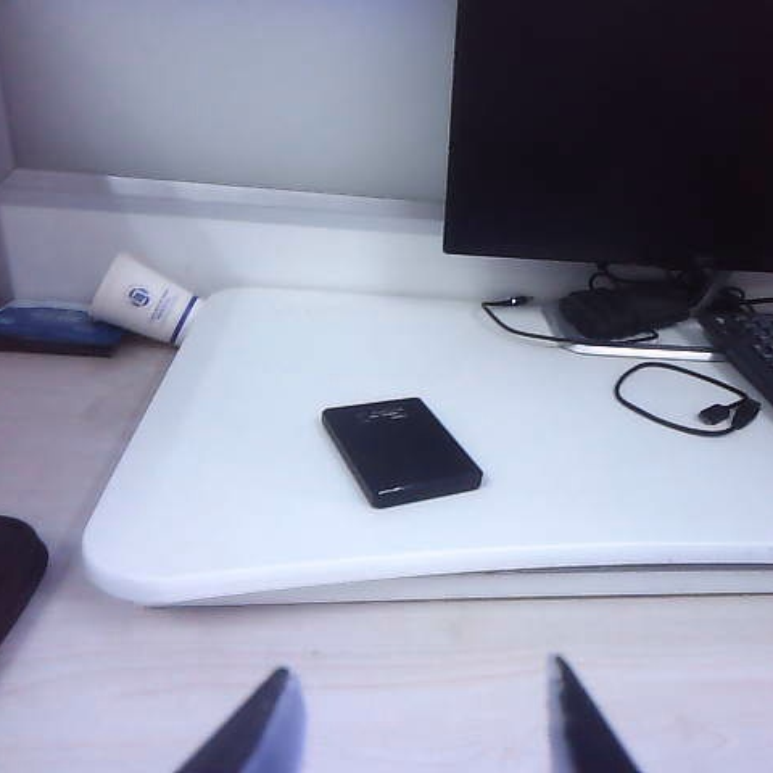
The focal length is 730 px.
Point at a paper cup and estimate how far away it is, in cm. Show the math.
Pixel: (144, 298)
Edges: (135, 332), (157, 271)
Apparent size = sqrt((157 - 135)^2 + (332 - 271)^2) = 65 px
Actual size: about 6.6 cm
Depth = focal length * actual size / apparent size = 730 * 6.6 / 65 = 74.1 cm
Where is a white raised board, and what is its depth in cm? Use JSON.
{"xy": [256, 532], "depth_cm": 44.1}
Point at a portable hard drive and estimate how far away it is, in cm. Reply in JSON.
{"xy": [403, 451], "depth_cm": 51.8}
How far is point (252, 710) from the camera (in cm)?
8.5
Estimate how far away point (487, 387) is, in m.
0.652
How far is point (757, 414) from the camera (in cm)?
66.2
